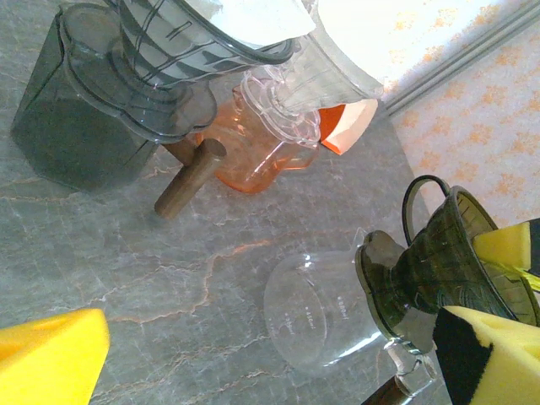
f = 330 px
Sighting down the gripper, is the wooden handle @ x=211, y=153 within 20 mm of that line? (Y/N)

N

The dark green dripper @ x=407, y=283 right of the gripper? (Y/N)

Y

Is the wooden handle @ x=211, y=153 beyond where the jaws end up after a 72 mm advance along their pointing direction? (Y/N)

Y

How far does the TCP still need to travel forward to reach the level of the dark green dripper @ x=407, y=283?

114 mm

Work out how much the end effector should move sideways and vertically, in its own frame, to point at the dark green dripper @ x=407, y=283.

96 mm right / 77 mm down

